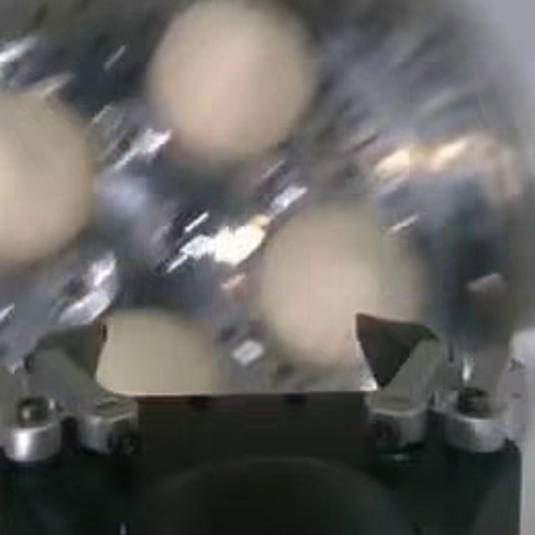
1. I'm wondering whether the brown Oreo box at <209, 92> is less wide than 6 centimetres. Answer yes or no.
not found
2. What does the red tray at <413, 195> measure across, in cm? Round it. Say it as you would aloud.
red tray not visible
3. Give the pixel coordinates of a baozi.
<231, 77>
